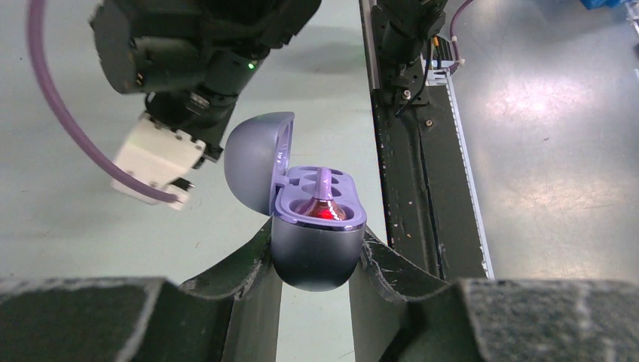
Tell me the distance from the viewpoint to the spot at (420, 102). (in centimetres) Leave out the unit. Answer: 48.9
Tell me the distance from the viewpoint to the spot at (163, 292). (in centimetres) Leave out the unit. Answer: 3.3
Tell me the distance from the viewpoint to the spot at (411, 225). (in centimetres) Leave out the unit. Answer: 43.1
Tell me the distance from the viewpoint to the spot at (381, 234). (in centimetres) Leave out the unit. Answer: 42.6
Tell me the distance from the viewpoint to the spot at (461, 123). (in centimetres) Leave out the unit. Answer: 49.4
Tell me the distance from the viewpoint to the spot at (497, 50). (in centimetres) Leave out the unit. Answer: 55.0
